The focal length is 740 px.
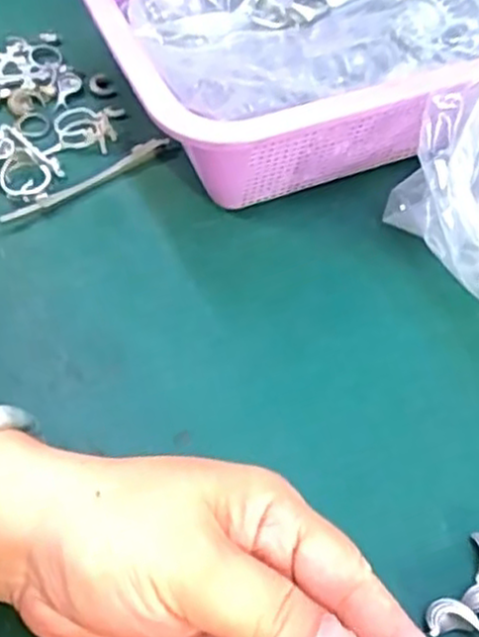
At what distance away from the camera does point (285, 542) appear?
0.712ft

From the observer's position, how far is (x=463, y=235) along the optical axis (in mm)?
312

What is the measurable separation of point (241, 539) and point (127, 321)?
162 millimetres

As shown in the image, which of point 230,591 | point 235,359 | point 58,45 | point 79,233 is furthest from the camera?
point 58,45

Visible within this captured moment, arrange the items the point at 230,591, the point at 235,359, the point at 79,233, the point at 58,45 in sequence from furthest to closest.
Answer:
1. the point at 58,45
2. the point at 79,233
3. the point at 235,359
4. the point at 230,591

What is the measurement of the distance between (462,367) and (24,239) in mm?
227

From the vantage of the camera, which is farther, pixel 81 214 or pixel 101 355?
pixel 81 214

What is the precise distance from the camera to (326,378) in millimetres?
339

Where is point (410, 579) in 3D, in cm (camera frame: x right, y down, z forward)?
(6.7, 10.2, 28.4)

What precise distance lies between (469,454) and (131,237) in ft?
0.645

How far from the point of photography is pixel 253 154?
13.14 inches

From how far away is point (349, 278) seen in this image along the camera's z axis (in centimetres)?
37.3

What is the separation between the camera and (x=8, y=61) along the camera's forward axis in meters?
0.460

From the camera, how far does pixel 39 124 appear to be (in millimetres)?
432

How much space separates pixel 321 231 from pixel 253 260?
0.042 m

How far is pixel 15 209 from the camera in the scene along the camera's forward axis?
393 mm

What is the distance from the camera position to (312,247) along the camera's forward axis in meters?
0.385

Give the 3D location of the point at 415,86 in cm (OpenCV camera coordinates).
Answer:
(7.9, -10.4, 33.3)

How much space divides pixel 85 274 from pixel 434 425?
7.15 inches

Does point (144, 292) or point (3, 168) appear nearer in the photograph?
point (144, 292)

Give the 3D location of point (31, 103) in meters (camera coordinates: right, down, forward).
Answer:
(-0.119, -0.124, 0.438)

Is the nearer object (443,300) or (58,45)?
(443,300)

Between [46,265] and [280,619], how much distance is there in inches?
9.01
